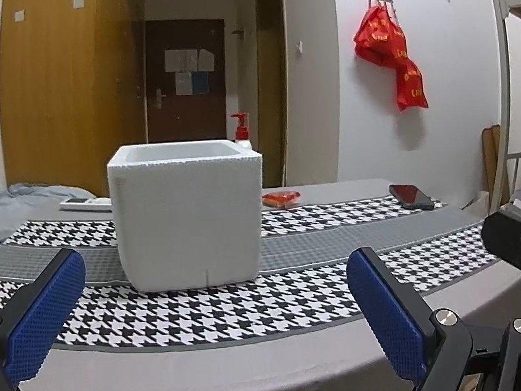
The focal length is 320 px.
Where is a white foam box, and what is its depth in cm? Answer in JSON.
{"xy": [185, 202], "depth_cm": 34.7}
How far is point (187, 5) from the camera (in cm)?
387.5
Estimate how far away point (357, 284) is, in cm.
9.9
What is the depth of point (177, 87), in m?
4.052
